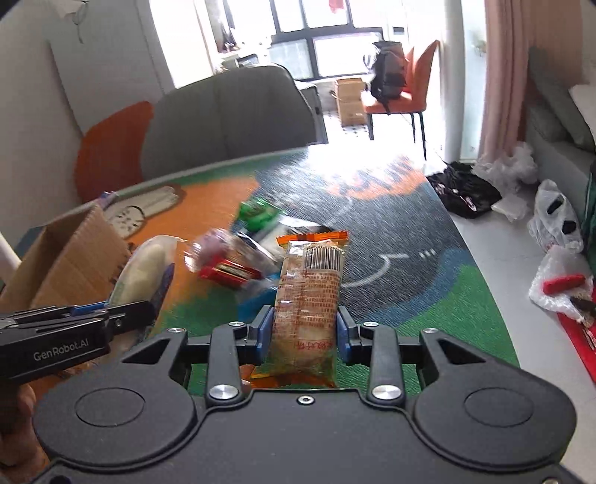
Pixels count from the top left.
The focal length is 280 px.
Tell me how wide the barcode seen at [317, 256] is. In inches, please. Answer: about 0.5 inches
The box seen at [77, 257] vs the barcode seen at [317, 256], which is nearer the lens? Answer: the barcode
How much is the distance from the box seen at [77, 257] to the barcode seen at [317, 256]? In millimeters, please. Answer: about 266 millimeters
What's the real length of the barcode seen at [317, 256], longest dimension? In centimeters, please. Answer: about 2.0 centimeters
